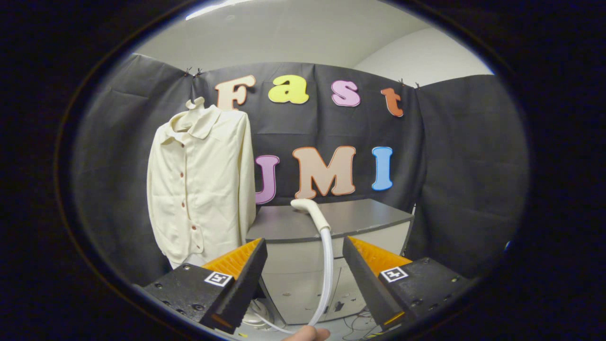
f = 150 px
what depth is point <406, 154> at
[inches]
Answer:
32.3 inches.
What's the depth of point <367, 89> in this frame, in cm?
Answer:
77.8 centimeters.
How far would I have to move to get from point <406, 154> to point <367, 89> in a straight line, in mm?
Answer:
540 millimeters.
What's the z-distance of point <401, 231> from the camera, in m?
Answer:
0.389 meters.
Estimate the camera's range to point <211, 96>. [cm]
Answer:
68.0 centimeters.
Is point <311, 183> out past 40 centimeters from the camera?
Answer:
Yes.
